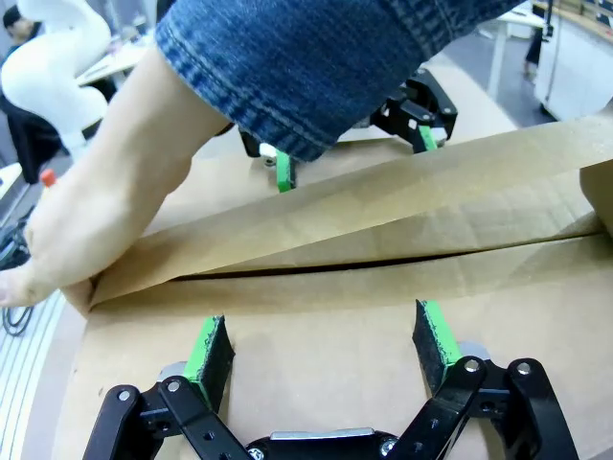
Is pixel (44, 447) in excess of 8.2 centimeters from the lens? Yep
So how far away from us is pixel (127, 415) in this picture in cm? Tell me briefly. Looks like 8.2 centimeters.
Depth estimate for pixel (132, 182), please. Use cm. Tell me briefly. 15.1 centimeters, roughly.
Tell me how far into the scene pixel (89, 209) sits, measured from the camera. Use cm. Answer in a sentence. That's 15.0 centimeters.
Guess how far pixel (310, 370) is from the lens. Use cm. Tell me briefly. Somewhere near 13.4 centimeters.
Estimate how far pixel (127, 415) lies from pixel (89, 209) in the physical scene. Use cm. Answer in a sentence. My estimate is 11.0 centimeters.
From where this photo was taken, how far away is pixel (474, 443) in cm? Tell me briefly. Maybe 9.9 centimeters.
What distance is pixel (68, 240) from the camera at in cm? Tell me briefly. Somewhere near 15.0 centimeters.
